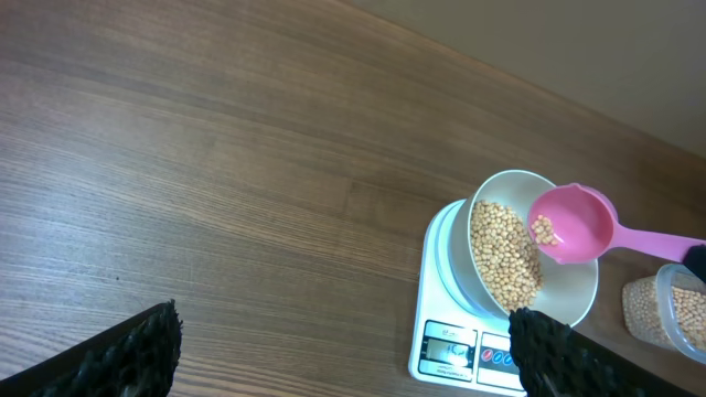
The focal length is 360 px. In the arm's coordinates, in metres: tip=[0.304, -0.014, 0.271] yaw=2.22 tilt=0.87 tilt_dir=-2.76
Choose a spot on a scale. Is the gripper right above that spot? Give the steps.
Scale: at (459, 357)
Where the gripper would land: (264, 333)
Error right in the image ~ 0.209 m
Error up in the image ~ -0.023 m
Image right, in the arm's axes = (cos(yaw), sin(yaw)) = (cos(2.22), sin(2.22)) = (-0.605, 0.797)
Image up, in the arm's axes = (-sin(yaw), cos(yaw)) = (-0.797, -0.605)
Move = error right * image right + error up * image up = 0.209 * (-0.605, 0.797) + (-0.023) * (-0.797, -0.605) = (-0.108, 0.180) m
New position = tip + move = (0.304, -0.014) + (-0.108, 0.180) = (0.196, 0.166) m
Distance to move = sqrt((-0.108)**2 + 0.180**2) = 0.210 m
Lined up (within 0.02 m)? 0.210 >= 0.02, so no
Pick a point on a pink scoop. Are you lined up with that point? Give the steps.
Pink scoop: at (579, 210)
Where the gripper would land: (264, 333)
Error right in the image ~ 0.269 m
Error up in the image ~ 0.111 m
Image right, in the arm's axes = (cos(yaw), sin(yaw)) = (cos(2.22), sin(2.22)) = (-0.605, 0.797)
Image up, in the arm's axes = (-sin(yaw), cos(yaw)) = (-0.797, -0.605)
Move = error right * image right + error up * image up = 0.269 * (-0.605, 0.797) + 0.111 * (-0.797, -0.605) = (-0.251, 0.147) m
New position = tip + move = (0.304, -0.014) + (-0.251, 0.147) = (0.053, 0.133) m
Distance to move = sqrt((-0.251)**2 + 0.147**2) = 0.291 m
Lined up (within 0.02 m)? 0.291 >= 0.02, so no
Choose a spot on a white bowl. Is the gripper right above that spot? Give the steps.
White bowl: at (513, 188)
Where the gripper would land: (264, 333)
Error right in the image ~ 0.261 m
Error up in the image ~ 0.160 m
Image right, in the arm's axes = (cos(yaw), sin(yaw)) = (cos(2.22), sin(2.22)) = (-0.605, 0.797)
Image up, in the arm's axes = (-sin(yaw), cos(yaw)) = (-0.797, -0.605)
Move = error right * image right + error up * image up = 0.261 * (-0.605, 0.797) + 0.160 * (-0.797, -0.605) = (-0.285, 0.111) m
New position = tip + move = (0.304, -0.014) + (-0.285, 0.111) = (0.019, 0.097) m
Distance to move = sqrt((-0.285)**2 + 0.111**2) = 0.306 m
Lined up (within 0.02 m)? 0.306 >= 0.02, so no
